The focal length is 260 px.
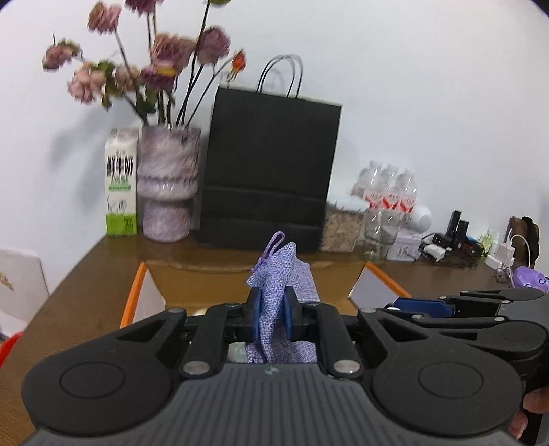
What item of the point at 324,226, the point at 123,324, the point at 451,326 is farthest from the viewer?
the point at 324,226

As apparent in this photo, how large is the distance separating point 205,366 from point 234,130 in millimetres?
463

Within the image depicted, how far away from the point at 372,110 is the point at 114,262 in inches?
26.99

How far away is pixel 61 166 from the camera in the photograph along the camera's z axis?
501 mm

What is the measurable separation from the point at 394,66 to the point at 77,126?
0.859 metres

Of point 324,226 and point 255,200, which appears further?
point 324,226

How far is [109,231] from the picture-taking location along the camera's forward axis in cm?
48.6

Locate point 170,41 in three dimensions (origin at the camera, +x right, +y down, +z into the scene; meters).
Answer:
(-0.156, -0.286, 0.290)

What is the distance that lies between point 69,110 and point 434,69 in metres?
1.045

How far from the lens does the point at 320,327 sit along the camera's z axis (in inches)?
3.29

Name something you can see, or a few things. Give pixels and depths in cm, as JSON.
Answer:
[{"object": "lilac woven drawstring pouch", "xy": [284, 271], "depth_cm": 14.7}]

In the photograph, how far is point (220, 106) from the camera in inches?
17.37

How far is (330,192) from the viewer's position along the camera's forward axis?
24.98 inches

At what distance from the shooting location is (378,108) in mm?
582

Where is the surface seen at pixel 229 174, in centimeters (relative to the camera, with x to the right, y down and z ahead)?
(-8.5, -10.6, 48.5)

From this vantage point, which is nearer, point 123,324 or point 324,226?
point 123,324

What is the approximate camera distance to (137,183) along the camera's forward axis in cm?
46.9

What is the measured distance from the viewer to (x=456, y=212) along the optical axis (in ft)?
2.404
